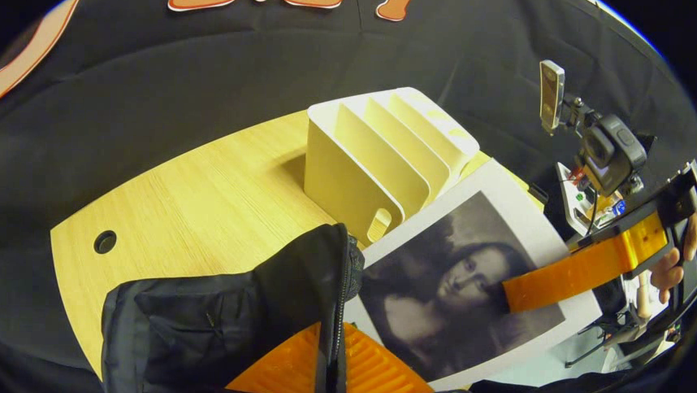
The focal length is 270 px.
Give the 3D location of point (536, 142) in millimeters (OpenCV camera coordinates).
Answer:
(910, -326, 1001)

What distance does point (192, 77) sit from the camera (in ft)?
1.30

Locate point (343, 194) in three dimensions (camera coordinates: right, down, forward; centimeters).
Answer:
(-0.9, -0.3, 44.8)

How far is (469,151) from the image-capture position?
0.57 m

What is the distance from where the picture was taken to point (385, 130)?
52.2 centimetres

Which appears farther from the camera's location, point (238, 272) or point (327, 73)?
point (327, 73)

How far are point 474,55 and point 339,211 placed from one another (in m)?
0.91

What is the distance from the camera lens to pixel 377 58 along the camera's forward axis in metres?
0.75

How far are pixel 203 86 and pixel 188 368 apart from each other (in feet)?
1.85

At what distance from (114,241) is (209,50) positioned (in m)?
0.46

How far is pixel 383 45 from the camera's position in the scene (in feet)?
2.26

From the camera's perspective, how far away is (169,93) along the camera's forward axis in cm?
38.3

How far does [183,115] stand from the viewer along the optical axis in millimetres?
454

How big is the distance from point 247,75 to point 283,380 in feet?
2.01

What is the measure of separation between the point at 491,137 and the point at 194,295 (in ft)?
4.46

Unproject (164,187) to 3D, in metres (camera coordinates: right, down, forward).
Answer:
(-0.396, -0.035, 0.464)

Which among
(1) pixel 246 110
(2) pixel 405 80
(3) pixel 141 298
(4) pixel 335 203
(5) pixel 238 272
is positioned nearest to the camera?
(3) pixel 141 298

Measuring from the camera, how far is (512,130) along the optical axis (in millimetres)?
1043

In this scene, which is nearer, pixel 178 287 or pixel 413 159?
pixel 178 287

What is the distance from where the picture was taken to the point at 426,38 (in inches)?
28.94

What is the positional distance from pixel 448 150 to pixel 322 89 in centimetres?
44.0

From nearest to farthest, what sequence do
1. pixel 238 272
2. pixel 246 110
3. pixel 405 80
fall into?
pixel 238 272, pixel 246 110, pixel 405 80

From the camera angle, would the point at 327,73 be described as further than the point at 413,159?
Yes
